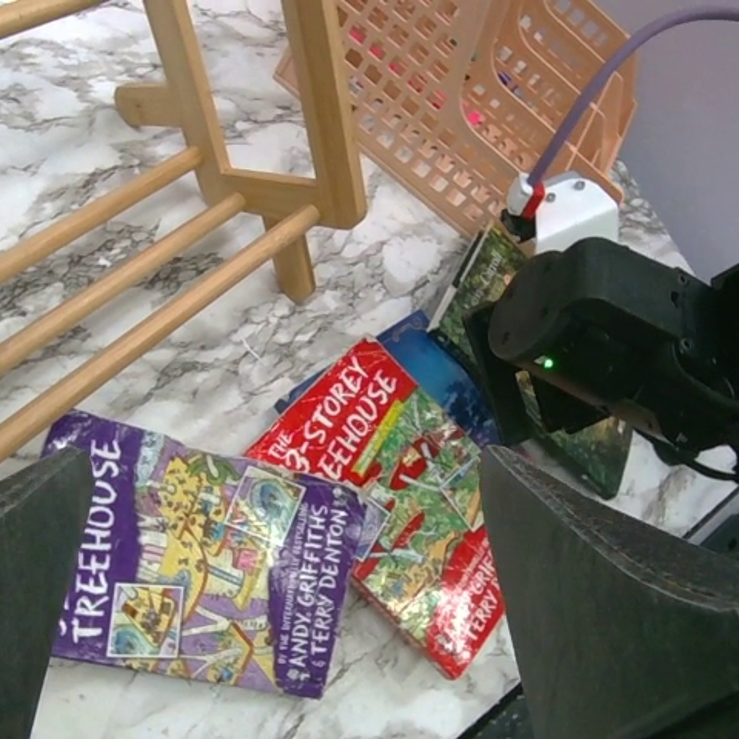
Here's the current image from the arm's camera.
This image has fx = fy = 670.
I need to center on the blue book. Shift left or right?
right

Determine if the end effector, advanced 30 cm along its pointing direction, would still be short of the blue book. (yes/no)
no

